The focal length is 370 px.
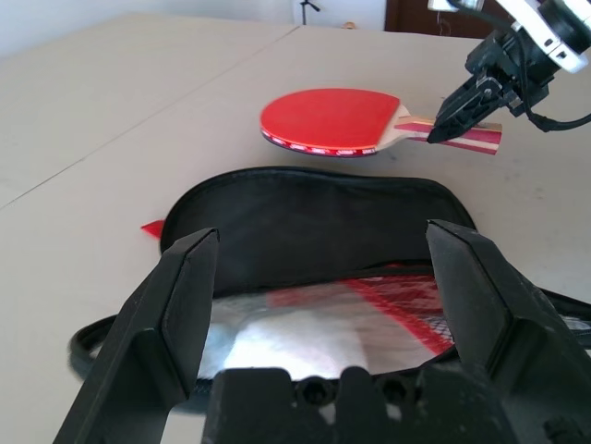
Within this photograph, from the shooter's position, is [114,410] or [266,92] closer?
[114,410]

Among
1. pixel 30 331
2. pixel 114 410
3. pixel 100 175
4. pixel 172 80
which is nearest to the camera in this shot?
pixel 114 410

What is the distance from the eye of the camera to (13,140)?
0.493 metres

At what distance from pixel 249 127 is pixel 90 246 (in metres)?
0.248

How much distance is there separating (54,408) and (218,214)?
7.73 inches

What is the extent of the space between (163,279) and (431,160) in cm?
38.1

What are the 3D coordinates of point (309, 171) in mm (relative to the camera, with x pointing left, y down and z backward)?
(-14, -56, -386)

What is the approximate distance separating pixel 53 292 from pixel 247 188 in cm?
19.6

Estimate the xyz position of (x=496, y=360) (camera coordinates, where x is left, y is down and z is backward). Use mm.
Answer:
(-43, 29, -77)

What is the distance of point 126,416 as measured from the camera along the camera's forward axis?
6.9 cm

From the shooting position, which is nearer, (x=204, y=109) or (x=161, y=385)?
(x=161, y=385)

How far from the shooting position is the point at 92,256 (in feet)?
1.075

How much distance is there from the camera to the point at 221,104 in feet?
1.771

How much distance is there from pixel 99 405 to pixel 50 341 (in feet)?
0.845

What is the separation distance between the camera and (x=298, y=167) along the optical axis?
39.1 centimetres

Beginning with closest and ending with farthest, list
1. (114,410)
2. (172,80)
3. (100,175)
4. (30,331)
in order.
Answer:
(114,410) < (30,331) < (100,175) < (172,80)

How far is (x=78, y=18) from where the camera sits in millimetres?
904

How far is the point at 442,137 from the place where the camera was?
35.6 cm

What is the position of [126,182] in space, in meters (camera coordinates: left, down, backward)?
(0.193, -0.047, -0.408)

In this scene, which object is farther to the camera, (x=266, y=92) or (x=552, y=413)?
(x=266, y=92)

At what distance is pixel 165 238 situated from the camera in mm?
332

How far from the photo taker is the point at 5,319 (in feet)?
0.923

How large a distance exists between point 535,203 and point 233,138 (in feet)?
1.136
